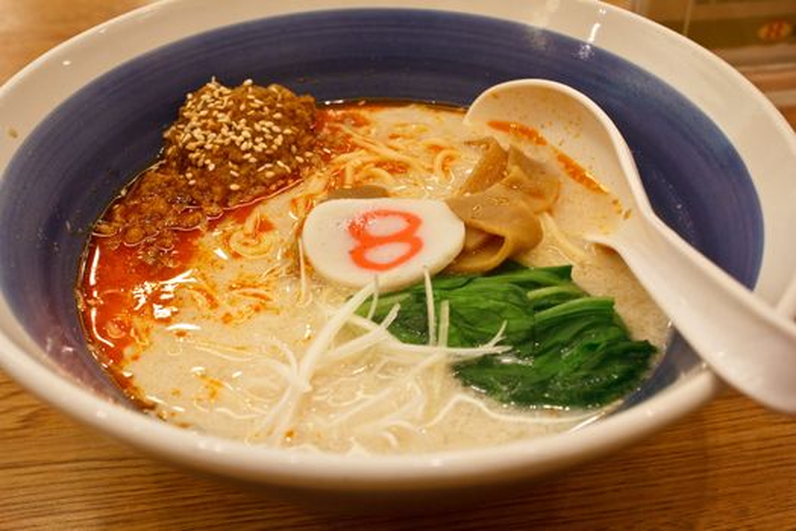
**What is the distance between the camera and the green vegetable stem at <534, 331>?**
29.6 centimeters

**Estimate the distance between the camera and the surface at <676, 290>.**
26.9 centimeters

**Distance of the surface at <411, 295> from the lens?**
30.7 centimeters

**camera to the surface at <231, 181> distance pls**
35.8 centimeters

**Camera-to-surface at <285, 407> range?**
28.6 centimeters

